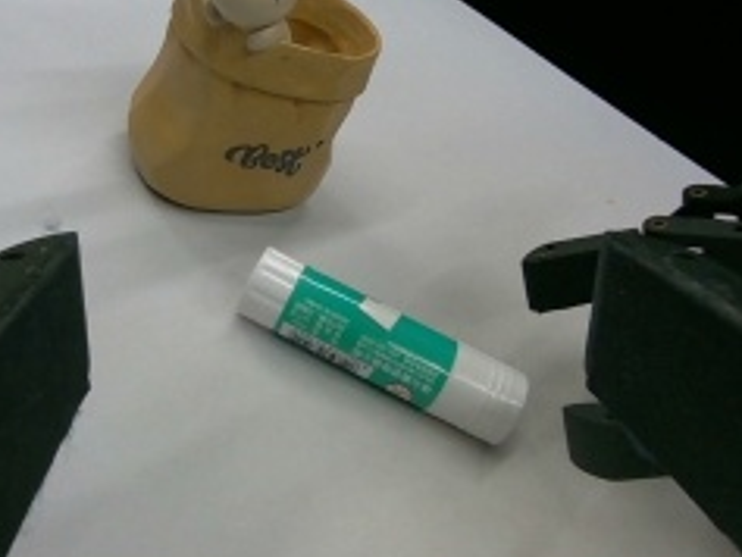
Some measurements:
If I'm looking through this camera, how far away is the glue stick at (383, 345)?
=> about 21.8 cm
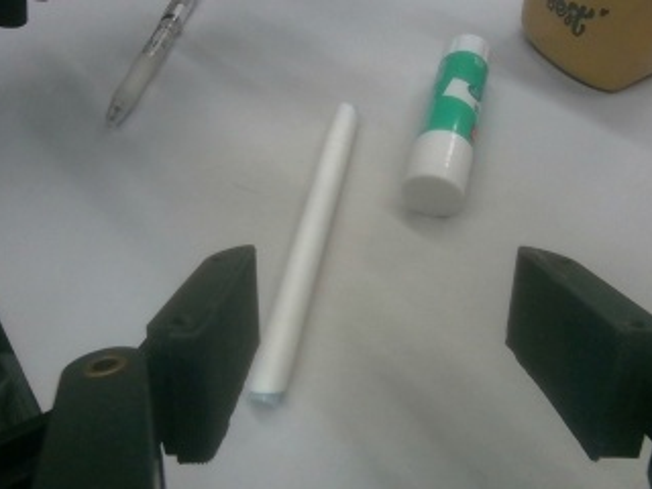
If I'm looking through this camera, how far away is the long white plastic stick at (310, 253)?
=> about 18.0 cm
